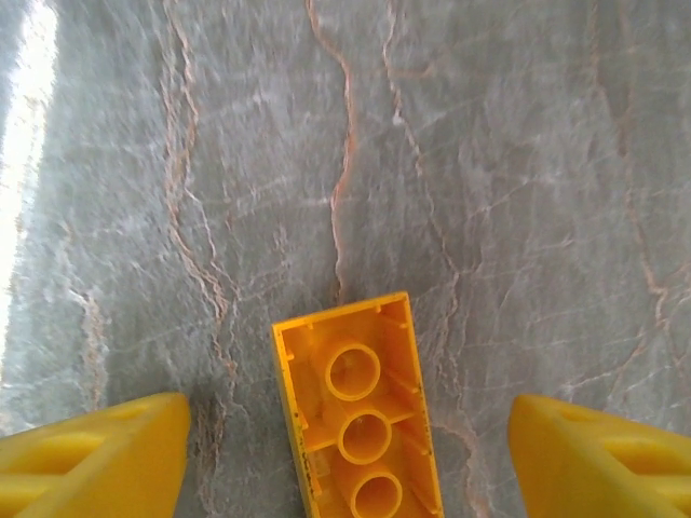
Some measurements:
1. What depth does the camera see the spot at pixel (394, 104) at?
approx. 12.0 cm
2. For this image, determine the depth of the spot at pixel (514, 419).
approx. 9.0 cm
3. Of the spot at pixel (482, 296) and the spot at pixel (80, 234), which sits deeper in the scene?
the spot at pixel (482, 296)
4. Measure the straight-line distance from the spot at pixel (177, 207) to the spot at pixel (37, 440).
approx. 5.5 cm
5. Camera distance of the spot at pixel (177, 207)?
approx. 10.3 cm
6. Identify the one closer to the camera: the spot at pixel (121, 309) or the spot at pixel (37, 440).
the spot at pixel (37, 440)
